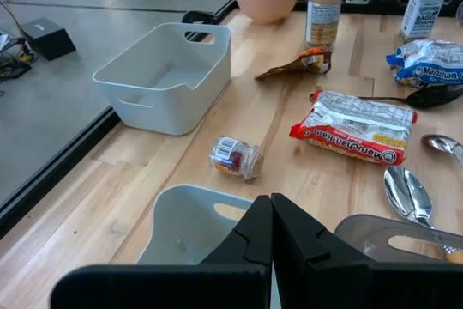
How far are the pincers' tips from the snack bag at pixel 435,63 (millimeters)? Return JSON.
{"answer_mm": 394}
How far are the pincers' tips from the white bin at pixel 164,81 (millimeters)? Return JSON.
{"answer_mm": 439}
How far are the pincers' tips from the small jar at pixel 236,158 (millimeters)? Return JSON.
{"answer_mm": 203}
